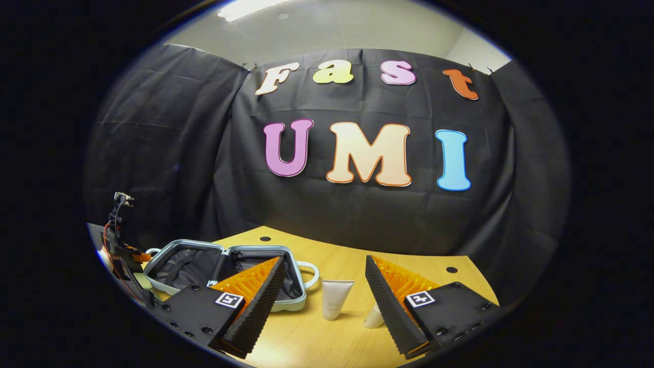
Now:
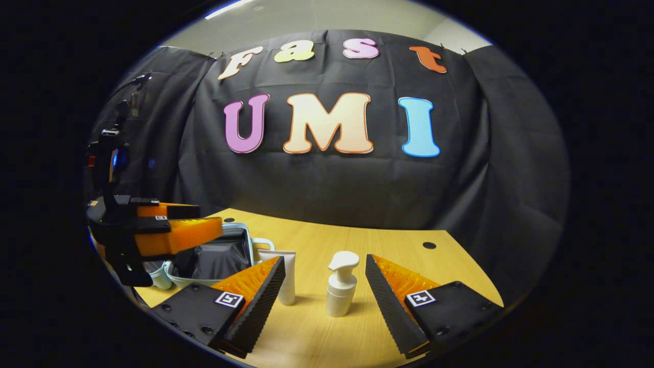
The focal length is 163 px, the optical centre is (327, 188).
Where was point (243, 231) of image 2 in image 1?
[285, 253]
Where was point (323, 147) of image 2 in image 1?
[364, 179]
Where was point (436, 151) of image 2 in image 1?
[467, 185]
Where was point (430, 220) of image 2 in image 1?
[455, 247]
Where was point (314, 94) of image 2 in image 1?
[356, 123]
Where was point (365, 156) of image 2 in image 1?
[403, 189]
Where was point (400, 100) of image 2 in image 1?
[437, 133]
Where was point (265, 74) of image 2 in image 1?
[305, 96]
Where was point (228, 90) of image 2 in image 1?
[267, 108]
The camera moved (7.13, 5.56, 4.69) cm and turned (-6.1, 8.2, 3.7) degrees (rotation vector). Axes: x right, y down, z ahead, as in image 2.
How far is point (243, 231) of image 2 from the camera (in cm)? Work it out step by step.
Same point in image 1: (285, 253)
Lens distortion: too large to triangulate
Depth by eye: about 50.0 cm
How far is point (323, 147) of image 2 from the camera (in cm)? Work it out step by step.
Same point in image 1: (364, 179)
Lens distortion: too large to triangulate
Depth by eye: about 63.3 cm
